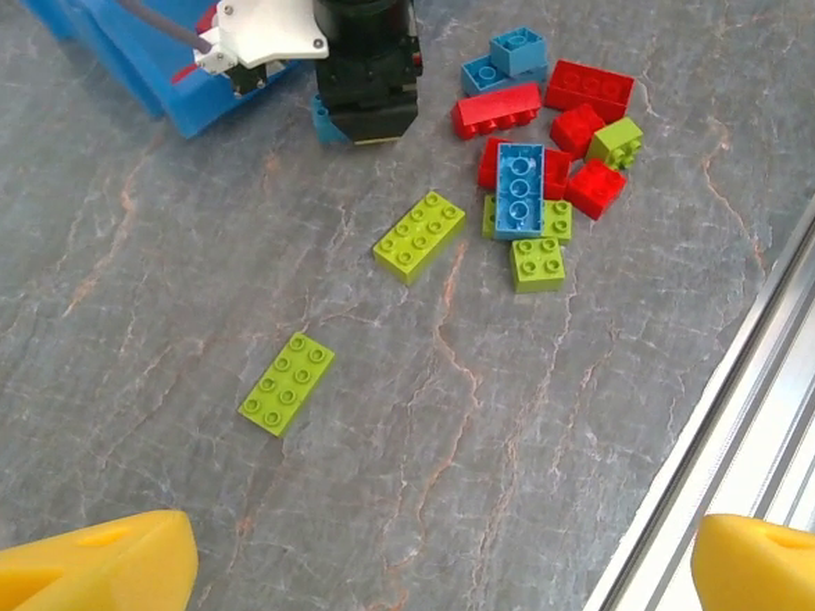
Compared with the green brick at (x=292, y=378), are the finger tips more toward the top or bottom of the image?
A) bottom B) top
A)

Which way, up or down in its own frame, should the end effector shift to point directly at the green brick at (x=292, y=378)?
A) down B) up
A)

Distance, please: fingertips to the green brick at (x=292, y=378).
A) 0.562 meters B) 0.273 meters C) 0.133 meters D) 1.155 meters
B)

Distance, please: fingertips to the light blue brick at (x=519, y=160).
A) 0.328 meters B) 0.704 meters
A)

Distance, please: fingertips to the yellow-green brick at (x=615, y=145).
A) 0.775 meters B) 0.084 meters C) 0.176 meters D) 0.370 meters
D)

